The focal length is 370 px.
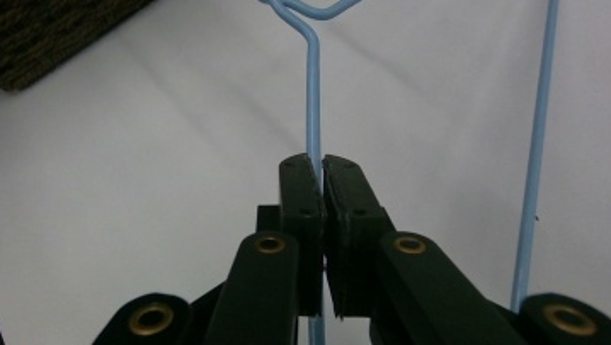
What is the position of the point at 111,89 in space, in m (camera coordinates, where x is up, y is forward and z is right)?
(0.054, 0.230, -0.125)

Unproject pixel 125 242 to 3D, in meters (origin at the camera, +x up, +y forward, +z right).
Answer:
(-0.036, 0.187, -0.094)

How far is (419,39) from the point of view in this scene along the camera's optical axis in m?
0.210

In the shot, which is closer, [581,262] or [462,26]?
[581,262]

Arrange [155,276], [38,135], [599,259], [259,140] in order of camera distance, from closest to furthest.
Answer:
[599,259]
[155,276]
[259,140]
[38,135]

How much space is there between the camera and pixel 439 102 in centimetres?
19.3

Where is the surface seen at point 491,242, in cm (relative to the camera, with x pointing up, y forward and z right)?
(-3.0, 16.4, 7.9)

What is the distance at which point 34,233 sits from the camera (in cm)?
19.7

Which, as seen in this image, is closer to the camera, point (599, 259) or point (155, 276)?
point (599, 259)

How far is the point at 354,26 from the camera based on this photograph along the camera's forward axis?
0.723ft

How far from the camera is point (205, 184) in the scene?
0.636 feet

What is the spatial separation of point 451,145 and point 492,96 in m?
0.035

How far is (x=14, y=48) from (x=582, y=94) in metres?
0.320

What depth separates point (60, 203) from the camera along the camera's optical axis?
202 mm

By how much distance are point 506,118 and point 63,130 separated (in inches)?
9.94

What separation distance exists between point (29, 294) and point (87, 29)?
167 millimetres

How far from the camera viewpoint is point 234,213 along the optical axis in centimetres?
18.5

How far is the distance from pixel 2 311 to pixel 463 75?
26.9 cm

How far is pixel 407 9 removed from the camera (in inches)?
8.66

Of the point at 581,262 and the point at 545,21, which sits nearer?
the point at 581,262

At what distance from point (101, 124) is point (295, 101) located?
12.1 cm

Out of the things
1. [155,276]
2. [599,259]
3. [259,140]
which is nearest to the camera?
[599,259]

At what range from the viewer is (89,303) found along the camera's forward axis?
178 millimetres
